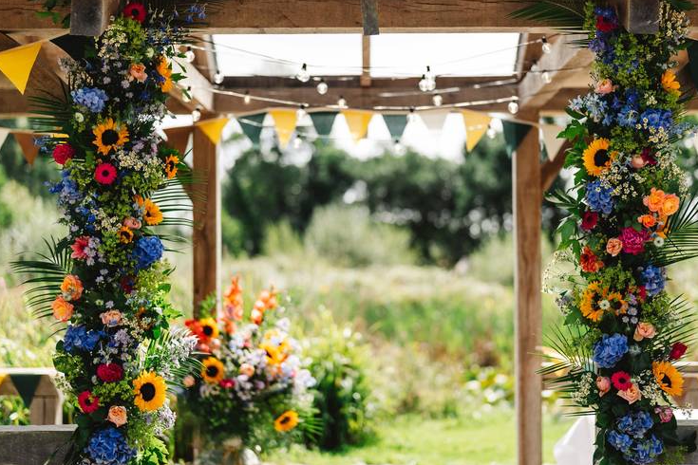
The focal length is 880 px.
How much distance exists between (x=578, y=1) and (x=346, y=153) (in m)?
15.1

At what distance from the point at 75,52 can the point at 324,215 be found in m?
11.4

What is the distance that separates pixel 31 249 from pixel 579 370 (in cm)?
784

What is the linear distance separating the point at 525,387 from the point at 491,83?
174 centimetres

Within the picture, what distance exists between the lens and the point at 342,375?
7265 mm

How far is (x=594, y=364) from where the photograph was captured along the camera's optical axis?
302cm

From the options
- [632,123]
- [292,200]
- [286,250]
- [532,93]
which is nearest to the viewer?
[632,123]

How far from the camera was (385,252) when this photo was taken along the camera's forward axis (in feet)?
44.1

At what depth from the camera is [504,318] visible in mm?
9439

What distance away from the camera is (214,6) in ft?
10.8

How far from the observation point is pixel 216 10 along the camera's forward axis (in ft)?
10.8

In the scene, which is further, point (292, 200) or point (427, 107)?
point (292, 200)

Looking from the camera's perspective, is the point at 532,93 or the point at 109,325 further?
the point at 532,93

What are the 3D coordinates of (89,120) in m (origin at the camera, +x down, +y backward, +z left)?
(-0.40, -3.14, 0.92)

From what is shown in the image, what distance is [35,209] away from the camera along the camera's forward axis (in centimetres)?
1049

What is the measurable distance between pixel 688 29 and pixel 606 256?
88cm

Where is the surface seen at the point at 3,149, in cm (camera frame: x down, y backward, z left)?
(-139, -1478, 576)

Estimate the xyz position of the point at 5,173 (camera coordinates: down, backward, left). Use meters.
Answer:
(-1.01, -15.08, 5.84)

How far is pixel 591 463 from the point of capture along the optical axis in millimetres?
4456

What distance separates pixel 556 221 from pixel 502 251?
279 centimetres

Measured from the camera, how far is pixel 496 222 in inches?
681

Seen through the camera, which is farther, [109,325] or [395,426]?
[395,426]

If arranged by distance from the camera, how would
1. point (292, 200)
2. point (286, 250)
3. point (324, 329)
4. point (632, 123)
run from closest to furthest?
point (632, 123) → point (324, 329) → point (286, 250) → point (292, 200)
